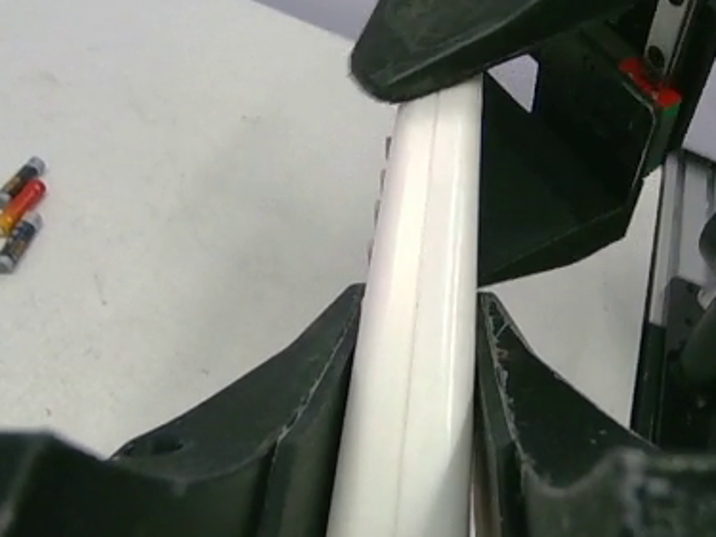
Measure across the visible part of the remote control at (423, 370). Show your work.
True size ≈ 1.5 cm
Opposite edges: (354, 367), (473, 373)
Apparent size = √((473 − 354)² + (373 − 367)²) = 119 px
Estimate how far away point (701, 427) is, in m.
0.432
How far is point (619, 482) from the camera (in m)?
0.033
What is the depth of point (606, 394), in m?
0.447
